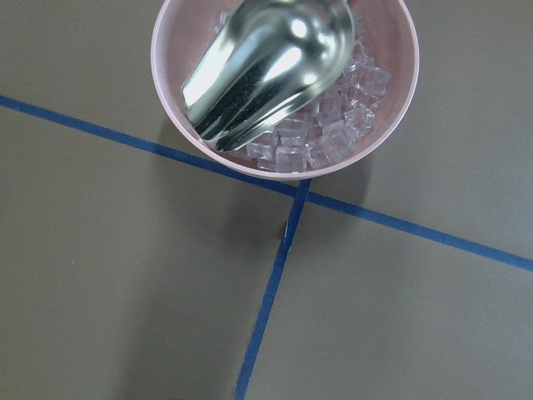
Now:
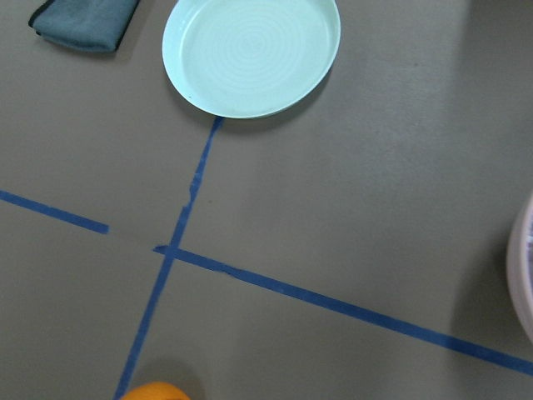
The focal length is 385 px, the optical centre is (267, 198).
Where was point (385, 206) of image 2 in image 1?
[117, 38]
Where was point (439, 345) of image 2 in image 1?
[144, 148]
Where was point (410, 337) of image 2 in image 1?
[122, 143]
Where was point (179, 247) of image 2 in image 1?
out of view
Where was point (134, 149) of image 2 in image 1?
out of view
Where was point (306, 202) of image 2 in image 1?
[49, 32]
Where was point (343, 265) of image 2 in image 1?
[74, 85]
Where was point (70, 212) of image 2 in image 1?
out of view
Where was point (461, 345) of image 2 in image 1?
[162, 148]
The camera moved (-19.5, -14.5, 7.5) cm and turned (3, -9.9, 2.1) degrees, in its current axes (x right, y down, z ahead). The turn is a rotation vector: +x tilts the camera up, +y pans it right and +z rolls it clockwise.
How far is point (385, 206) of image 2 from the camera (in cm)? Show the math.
Match in image 1: (117, 38)
Lens distortion: small
Without the rotation = (117, 38) rotated by (-3, 9.9, -2.1) degrees = (187, 72)
Parallax in x = 187 - 385 = -198 px
Pixels from centre = 187 - 267 = -80 px
Depth = (focal length * move right - pixels from centre * move ahead) / parallax = (385 * (-19.5) - (-80) * 7.5) / (-198) = (-7507.5 - (-600)) / (-198) = -6907.5 / (-198) = 34.9 cm
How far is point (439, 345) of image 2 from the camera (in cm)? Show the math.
Match in image 1: (144, 148)
Lens distortion: small
Without the rotation = (144, 148) rotated by (-3, 9.9, -2.1) degrees = (213, 173)
Parallax in x = 213 - 439 = -226 px
Pixels from centre = 213 - 267 = -54 px
Depth = (focal length * move right - pixels from centre * move ahead) / parallax = (385 * (-19.5) - (-54) * 7.5) / (-226) = (-7507.5 - (-405)) / (-226) = -7102.5 / (-226) = 31.4 cm
